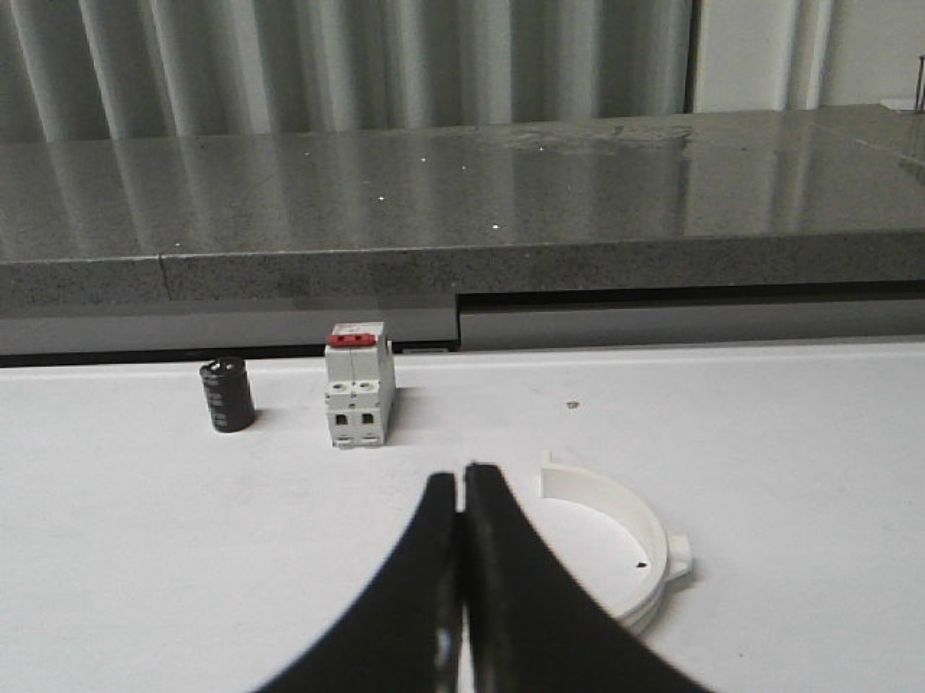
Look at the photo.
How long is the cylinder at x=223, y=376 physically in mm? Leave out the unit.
51
